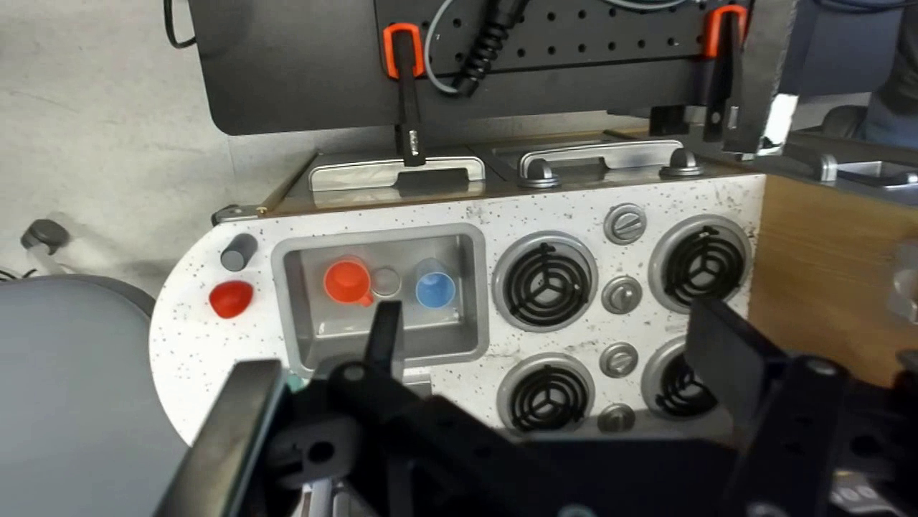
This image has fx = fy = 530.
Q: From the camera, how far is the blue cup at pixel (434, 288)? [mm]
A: 681mm
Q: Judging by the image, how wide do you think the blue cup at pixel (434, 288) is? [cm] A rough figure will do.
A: 5cm
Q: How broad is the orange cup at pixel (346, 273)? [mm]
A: 57mm
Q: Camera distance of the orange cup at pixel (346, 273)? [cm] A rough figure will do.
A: 66cm
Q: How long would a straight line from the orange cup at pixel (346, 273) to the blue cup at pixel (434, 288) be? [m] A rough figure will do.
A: 0.11m
